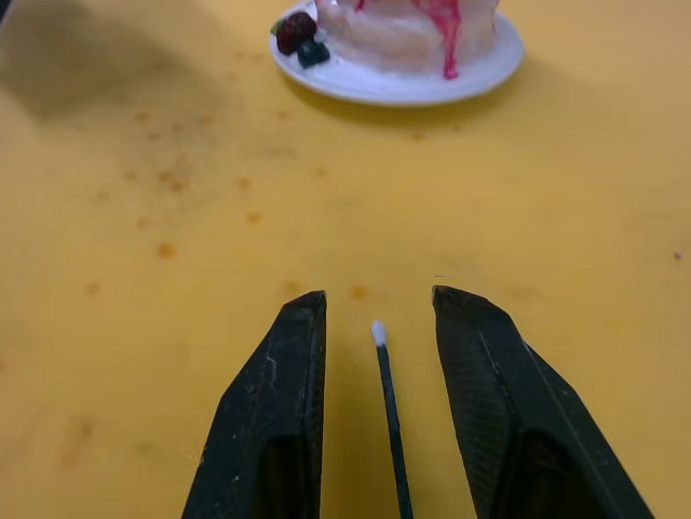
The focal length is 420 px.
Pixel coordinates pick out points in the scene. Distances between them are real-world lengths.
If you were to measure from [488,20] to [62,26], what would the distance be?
261mm

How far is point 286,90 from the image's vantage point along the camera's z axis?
212 mm

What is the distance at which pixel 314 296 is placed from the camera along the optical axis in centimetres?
9.5

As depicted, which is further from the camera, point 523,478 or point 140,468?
point 140,468

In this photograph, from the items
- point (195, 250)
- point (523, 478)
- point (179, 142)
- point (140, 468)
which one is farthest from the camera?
point (179, 142)

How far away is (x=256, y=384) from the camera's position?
68 millimetres

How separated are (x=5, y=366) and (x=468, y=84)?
0.202 meters

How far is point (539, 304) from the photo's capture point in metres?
0.132

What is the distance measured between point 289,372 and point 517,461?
3.7cm

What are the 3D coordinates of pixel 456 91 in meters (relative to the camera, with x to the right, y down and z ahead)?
(0.049, -0.073, 0.184)

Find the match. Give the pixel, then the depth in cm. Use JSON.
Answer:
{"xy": [388, 406], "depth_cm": 11.2}

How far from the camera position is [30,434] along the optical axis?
0.372ft

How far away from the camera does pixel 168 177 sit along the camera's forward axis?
0.572 feet

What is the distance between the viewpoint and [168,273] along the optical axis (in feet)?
0.477

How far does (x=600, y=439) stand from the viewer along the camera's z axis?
0.193 feet

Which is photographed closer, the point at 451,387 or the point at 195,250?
the point at 451,387

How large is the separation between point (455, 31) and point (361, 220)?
94 millimetres

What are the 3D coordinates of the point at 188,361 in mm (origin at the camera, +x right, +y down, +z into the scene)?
(-47, 31, 125)
